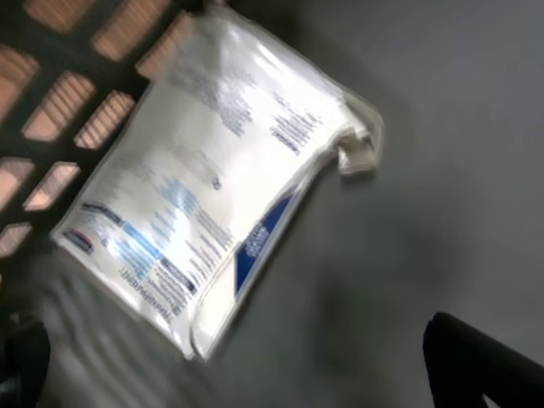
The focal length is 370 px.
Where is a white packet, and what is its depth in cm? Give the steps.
Location: (244, 118)
Opposite edges: (115, 294), (309, 63)
Size in the image = √((309 − 115)² + (294 − 63)²) = 302 px
Actual size ≈ 12.0 cm
Distance = focal length × actual size / size in the image = 370 × 12.0 / 302 = 14.7 cm
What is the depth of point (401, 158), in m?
0.14
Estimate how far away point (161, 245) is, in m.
0.15
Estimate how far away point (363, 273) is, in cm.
14.8
